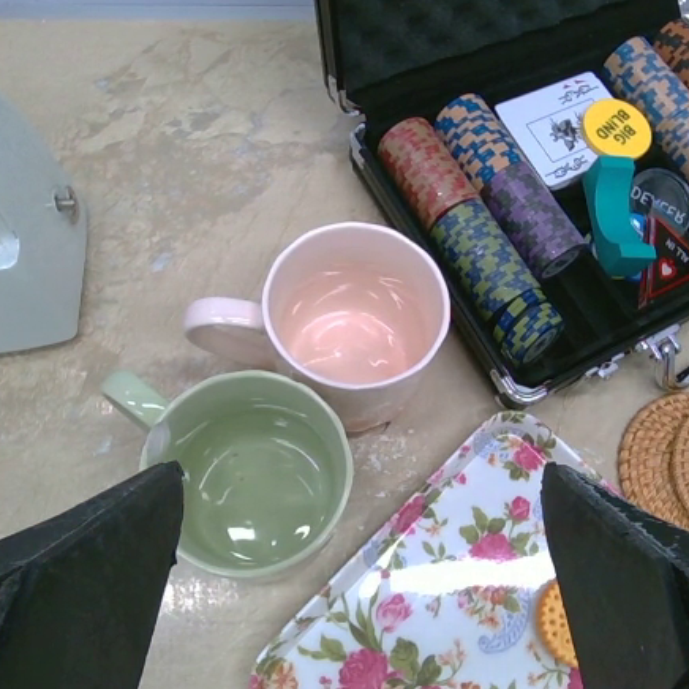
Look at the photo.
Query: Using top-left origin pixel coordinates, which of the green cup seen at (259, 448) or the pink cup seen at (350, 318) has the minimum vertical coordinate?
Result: the pink cup
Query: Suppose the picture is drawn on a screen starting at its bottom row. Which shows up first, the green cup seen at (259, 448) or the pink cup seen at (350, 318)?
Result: the green cup
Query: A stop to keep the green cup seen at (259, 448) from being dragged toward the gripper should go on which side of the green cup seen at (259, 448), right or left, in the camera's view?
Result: right
